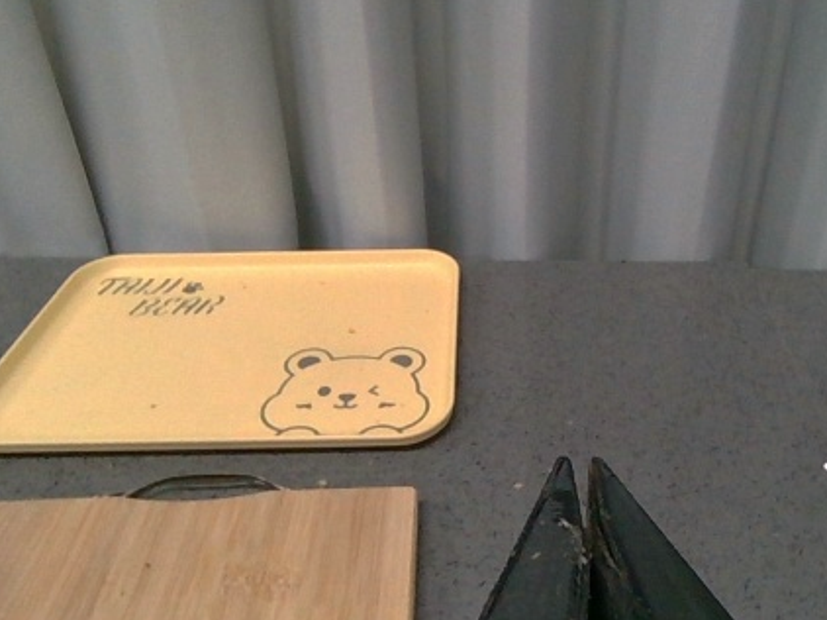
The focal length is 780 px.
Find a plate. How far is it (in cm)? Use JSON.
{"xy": [247, 352], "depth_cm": 55.7}
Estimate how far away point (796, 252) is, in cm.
68.5
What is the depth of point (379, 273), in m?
0.653
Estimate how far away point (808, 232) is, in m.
0.672
